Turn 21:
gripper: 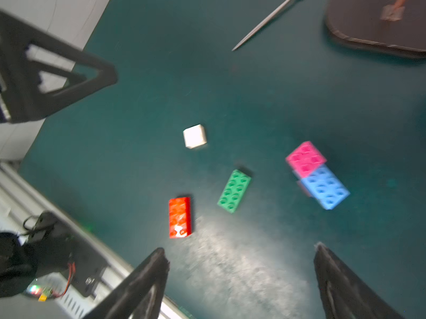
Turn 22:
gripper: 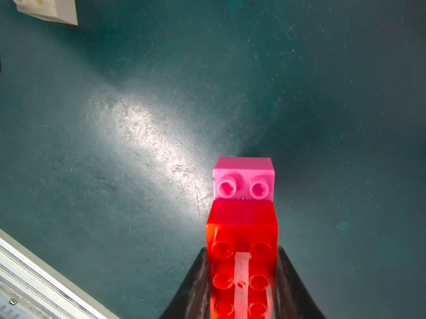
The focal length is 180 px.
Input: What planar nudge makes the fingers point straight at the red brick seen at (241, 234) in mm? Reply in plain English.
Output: To center the red brick seen at (241, 234) on the tool axis, the gripper moves 2 millimetres right and 26 millimetres up.
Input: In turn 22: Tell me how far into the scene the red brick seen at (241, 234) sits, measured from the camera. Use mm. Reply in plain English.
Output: Measured from the camera, the red brick seen at (241, 234) is 76 millimetres away.
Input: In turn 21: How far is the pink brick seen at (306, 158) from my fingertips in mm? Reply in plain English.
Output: The gap from the gripper tips to the pink brick seen at (306, 158) is around 164 millimetres.
